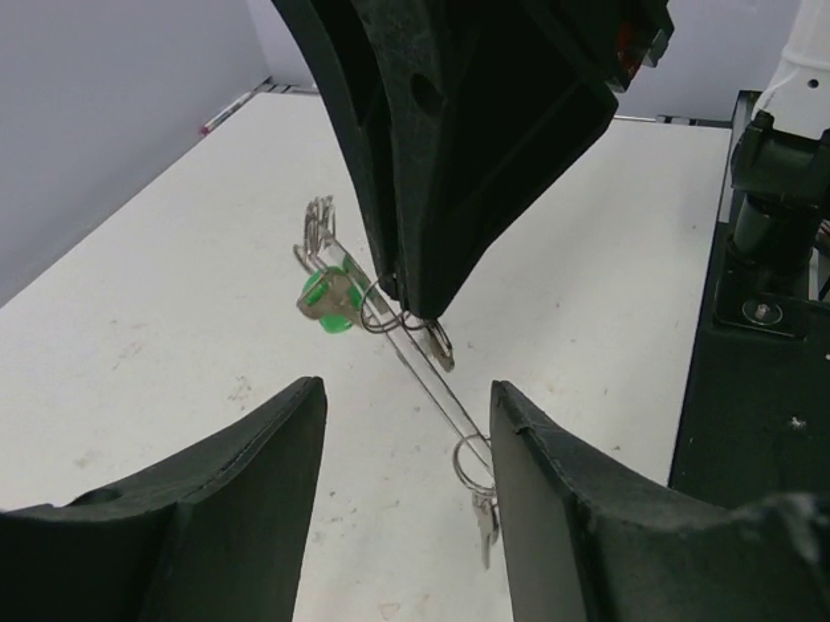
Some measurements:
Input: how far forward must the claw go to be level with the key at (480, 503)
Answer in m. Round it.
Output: 0.08m along the approach axis.
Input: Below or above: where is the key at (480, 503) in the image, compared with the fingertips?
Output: In the image, the key at (480, 503) is below the fingertips.
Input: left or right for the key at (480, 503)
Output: Right, judging by the image.
